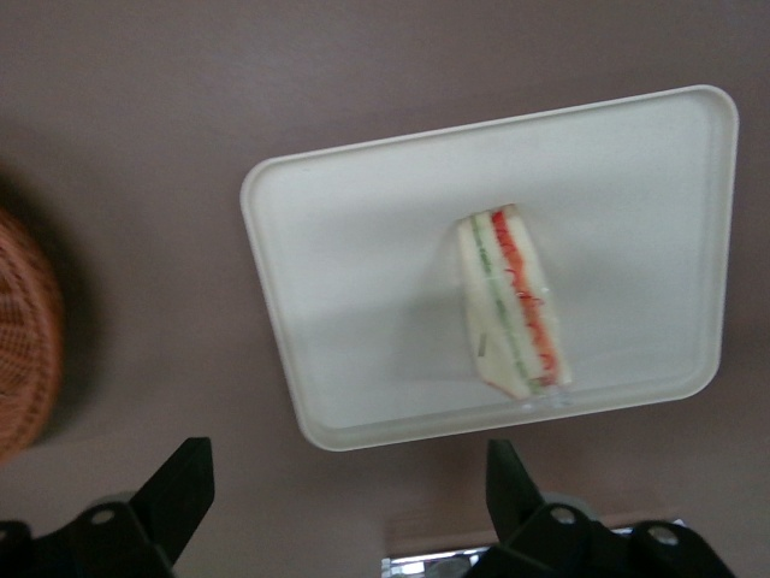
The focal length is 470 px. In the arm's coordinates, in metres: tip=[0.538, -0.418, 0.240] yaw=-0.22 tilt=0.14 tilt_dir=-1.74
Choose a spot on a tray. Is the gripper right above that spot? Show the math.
Tray: at (349, 277)
Spot straight below the gripper: (369, 272)
Error right in the picture ≈ -0.018 m
Error up in the picture ≈ -0.004 m
Picture right, in the arm's axes = (cos(yaw), sin(yaw)) = (cos(-0.22), sin(-0.22)) = (0.976, -0.218)
Picture up, in the arm's axes = (-sin(yaw), cos(yaw)) = (0.218, 0.976)
Move = error right × picture right + error up × picture up = -0.018 × (0.976, -0.218) + (-0.004) × (0.218, 0.976) = (-0.018, 0.000) m
New position = tip + move = (0.538, -0.418) + (-0.018, 0.000) = (0.520, -0.418) m
Distance to move = √((-0.018)² + 0.000²) = 0.018 m
Lined up (within 0.02 m)? 0.018 < 0.02, so yes
